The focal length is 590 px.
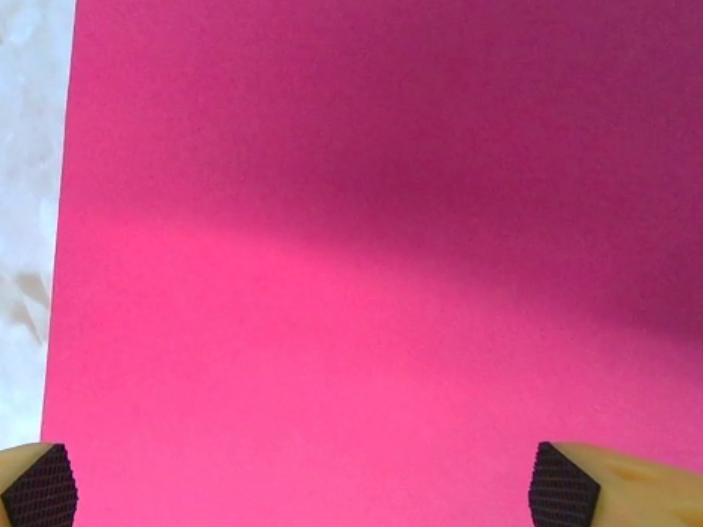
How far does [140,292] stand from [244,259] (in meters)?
0.032

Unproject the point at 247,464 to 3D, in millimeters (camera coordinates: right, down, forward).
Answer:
(-27, 53, 155)

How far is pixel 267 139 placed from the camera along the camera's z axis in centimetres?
13.8

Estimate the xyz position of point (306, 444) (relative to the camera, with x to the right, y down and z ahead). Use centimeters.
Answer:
(-1.2, 4.5, 14.9)

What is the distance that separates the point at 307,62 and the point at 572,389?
0.092 metres

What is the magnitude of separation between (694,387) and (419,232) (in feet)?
0.207

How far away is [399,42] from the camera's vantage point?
12.7 centimetres

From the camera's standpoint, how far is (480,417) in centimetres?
13.7

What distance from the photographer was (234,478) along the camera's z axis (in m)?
0.156

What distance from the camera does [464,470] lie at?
14.0 cm

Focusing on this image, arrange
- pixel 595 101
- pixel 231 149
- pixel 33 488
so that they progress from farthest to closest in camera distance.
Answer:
pixel 231 149 → pixel 595 101 → pixel 33 488

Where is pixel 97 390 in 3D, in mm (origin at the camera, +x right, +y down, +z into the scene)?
(-72, 36, 163)

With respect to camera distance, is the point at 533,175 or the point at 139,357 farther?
the point at 139,357

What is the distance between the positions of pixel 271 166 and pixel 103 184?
0.049 metres

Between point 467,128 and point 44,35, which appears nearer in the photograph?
point 467,128

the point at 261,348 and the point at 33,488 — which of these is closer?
the point at 33,488

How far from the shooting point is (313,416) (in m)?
0.147

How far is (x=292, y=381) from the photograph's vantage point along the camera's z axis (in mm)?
147

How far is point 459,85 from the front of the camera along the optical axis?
0.126 meters

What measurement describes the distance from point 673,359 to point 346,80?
89 millimetres

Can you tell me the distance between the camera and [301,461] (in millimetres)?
150

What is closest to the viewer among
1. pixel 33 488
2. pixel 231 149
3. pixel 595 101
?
pixel 33 488

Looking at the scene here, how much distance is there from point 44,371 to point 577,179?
150mm
